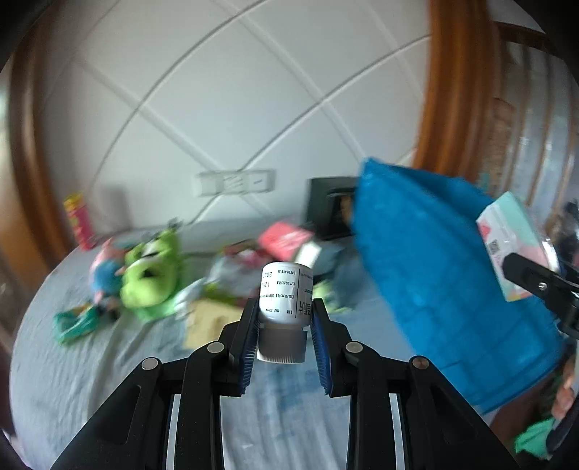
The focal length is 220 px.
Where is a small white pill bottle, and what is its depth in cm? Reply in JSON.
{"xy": [284, 300], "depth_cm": 10.5}
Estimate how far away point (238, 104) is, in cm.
57.3
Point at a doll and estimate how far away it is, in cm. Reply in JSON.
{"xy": [105, 271], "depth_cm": 39.5}
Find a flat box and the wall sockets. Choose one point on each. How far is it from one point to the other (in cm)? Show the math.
Flat box: at (208, 322), depth ≈ 37.8 cm
Wall sockets: at (235, 183), depth ≈ 72.0 cm
Difference across the image ≈ 35.2 cm
Depth difference = 72.0 - 37.8 = 34.2 cm
Distance = sqrt(difference across the image^2 + depth difference^2) = sqrt(35.2^2 + 34.2^2) = 49.1 cm
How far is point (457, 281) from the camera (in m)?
0.247
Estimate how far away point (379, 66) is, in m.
0.567
